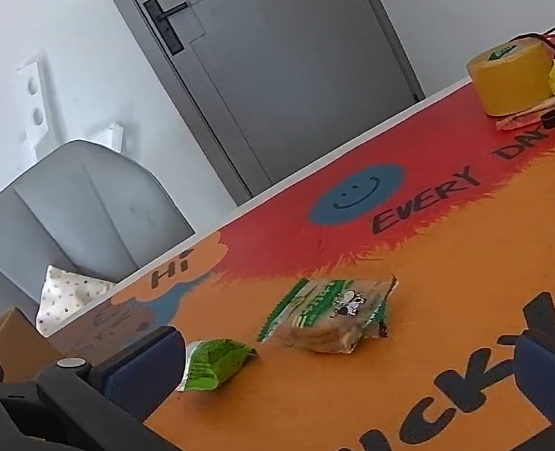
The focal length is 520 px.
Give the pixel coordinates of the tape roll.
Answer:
[510, 77]

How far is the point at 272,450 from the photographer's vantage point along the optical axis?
0.261 metres

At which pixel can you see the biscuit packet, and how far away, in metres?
[332,312], 0.297 metres

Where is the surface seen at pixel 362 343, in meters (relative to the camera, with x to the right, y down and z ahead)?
(0.049, 0.069, 0.296)

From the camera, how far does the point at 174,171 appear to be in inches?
77.45

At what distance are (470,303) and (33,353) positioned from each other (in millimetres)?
320

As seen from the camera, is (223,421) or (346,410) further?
(223,421)

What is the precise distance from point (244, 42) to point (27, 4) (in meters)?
0.860

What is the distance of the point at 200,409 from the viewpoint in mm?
324

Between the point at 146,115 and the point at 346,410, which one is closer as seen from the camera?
the point at 346,410

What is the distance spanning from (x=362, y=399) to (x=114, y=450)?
21.3cm

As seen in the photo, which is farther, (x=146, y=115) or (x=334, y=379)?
(x=146, y=115)

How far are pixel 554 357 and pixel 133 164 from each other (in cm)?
96.8

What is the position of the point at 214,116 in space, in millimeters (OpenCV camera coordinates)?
(-241, -404, 1911)

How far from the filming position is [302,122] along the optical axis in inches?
77.33

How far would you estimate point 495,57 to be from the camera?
43.0 centimetres

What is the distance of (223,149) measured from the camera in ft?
6.442

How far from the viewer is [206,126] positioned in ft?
6.288

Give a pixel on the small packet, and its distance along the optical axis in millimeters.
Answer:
[217, 362], 319 millimeters

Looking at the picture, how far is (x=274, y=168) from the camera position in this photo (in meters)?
2.018
